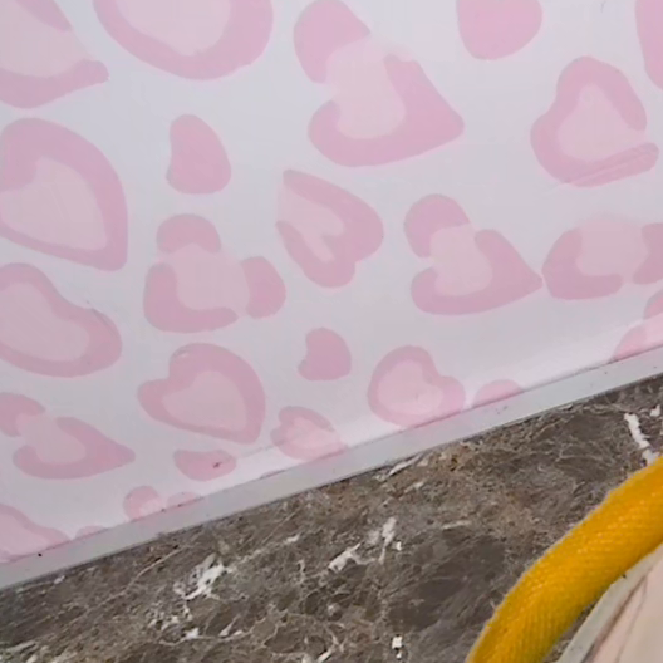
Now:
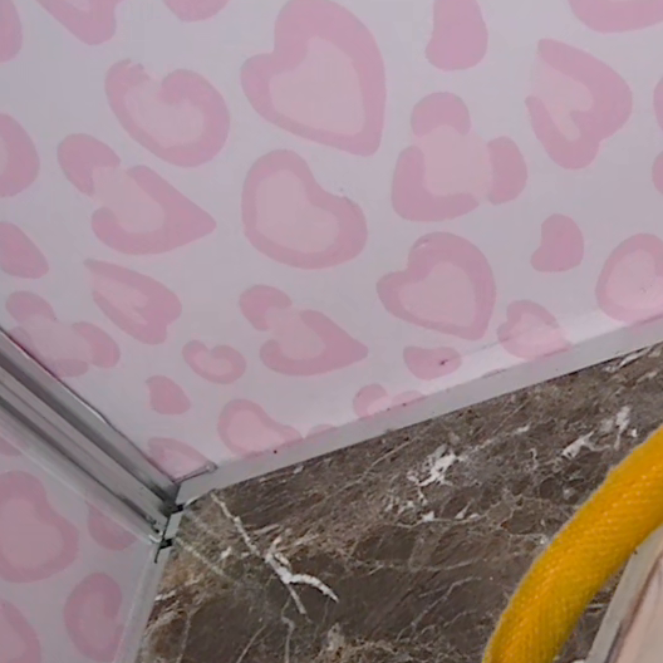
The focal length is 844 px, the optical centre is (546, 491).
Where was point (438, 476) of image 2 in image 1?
[205, 589]
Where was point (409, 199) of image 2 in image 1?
[164, 311]
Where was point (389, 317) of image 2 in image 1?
[154, 422]
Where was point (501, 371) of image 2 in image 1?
[279, 472]
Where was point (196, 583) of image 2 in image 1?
out of view
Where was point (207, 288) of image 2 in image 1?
out of view
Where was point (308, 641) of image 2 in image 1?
out of view
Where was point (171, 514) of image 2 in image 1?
out of view
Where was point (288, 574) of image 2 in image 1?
out of view
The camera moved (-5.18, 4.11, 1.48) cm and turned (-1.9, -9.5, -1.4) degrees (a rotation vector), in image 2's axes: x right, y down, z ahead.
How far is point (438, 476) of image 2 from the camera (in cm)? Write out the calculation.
Same point in image 1: (205, 589)
Lens distortion: small, but non-square pixels can throw off triangulation
Depth ≈ 50.9 cm
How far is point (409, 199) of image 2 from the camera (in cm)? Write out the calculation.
Same point in image 1: (164, 311)
Lens distortion: small, but non-square pixels can throw off triangulation
Depth ≈ 47.4 cm
